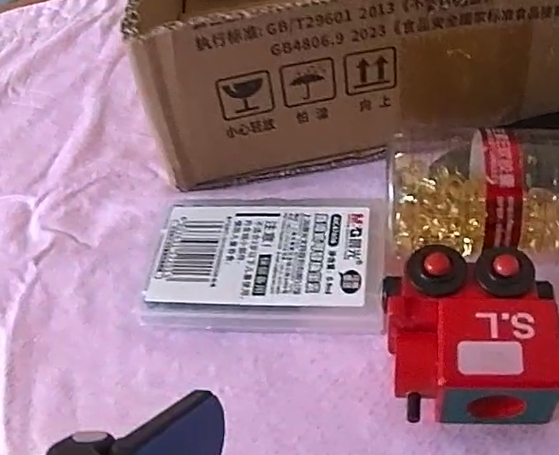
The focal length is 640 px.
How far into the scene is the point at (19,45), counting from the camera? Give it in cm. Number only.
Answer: 38.8
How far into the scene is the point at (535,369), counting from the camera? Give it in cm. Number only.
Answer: 15.8
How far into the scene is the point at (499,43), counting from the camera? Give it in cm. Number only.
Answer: 22.8
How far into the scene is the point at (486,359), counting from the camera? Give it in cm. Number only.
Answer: 16.2
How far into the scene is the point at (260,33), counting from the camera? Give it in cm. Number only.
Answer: 21.5
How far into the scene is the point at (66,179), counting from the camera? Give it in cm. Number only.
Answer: 28.0
